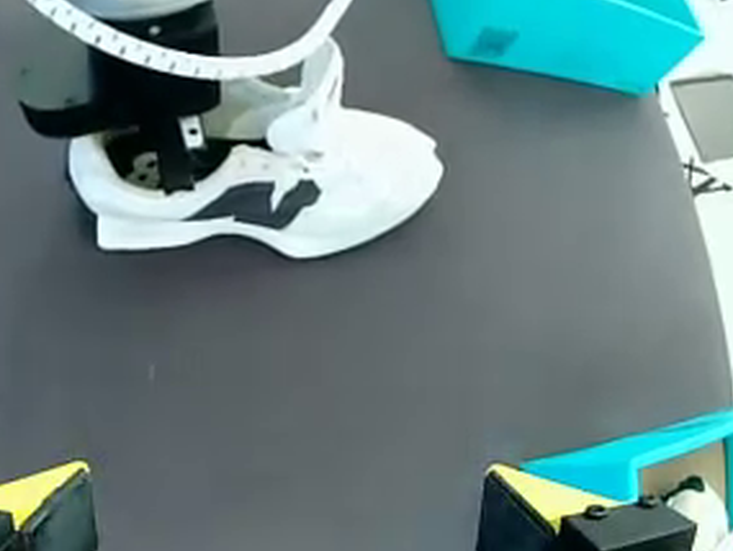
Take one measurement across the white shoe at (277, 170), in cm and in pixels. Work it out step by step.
True size ≈ 25.4 cm
Endpoints: (98, 237), (401, 124)
Apparent size = √((401 − 98)² + (237 − 124)²) = 323 px
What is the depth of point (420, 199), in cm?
41.9
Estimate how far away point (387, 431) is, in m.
0.41
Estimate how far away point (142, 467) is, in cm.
37.1
